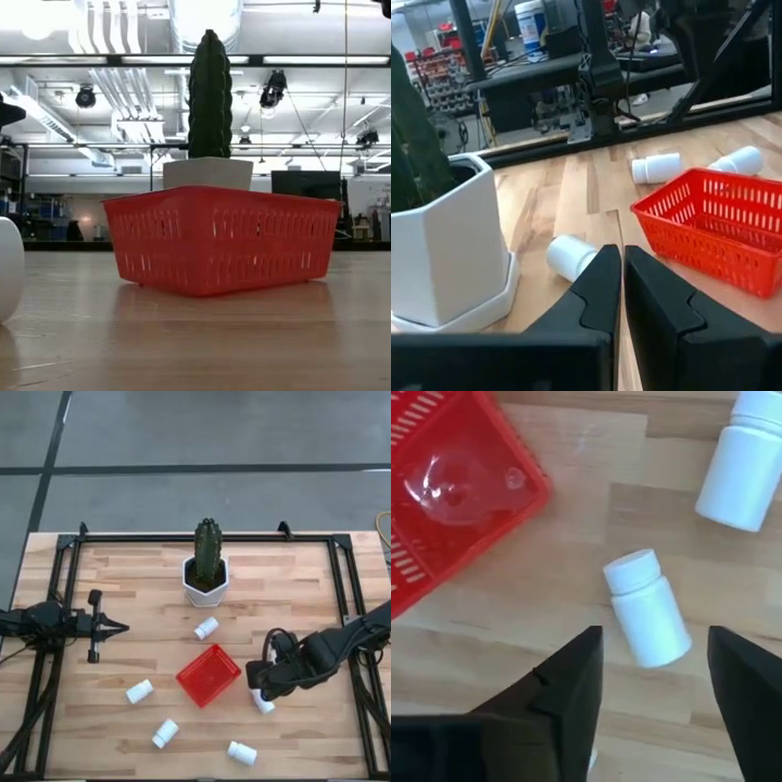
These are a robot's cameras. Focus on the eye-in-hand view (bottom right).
Question: Where along the depth axis is the bottle at (647, 608), counting from the camera?
(1) 141 mm
(2) 536 mm
(3) 220 mm
(4) 343 mm
Answer: 3

